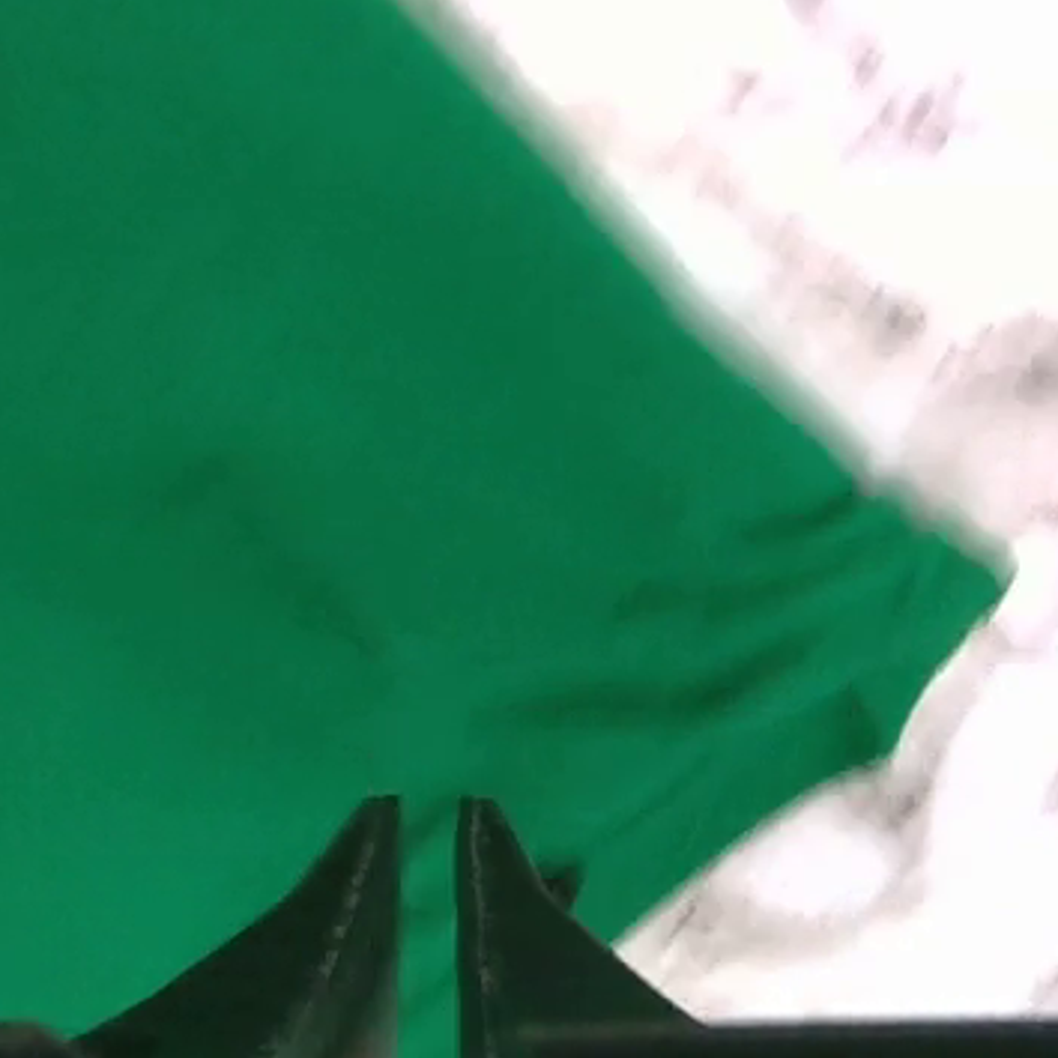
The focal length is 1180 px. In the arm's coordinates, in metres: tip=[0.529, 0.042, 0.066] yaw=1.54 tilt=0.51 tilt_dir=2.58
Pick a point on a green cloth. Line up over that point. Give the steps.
Green cloth: at (100, 437)
Spot straight below the gripper: (371, 699)
Offset right in the picture ≈ -0.035 m
Offset up in the picture ≈ 0.043 m
Picture right, in the arm's axes = (cos(yaw), sin(yaw)) = (cos(1.54), sin(1.54)) = (0.031, 1.000)
Picture up, in the arm's axes = (-sin(yaw), cos(yaw)) = (-1.000, 0.031)
Move = offset right * picture right + offset up * picture up = -0.035 * (0.031, 1.000) + 0.043 * (-1.000, 0.031) = (-0.044, -0.034) m
New position = tip + move = (0.529, 0.042) + (-0.044, -0.034) = (0.485, 0.008) m
Distance to move = sqrt((-0.044)^2 + (-0.034)^2) = 0.056 m
Lined up before the move (within 0.02 m)? 0.056 >= 0.02, so no
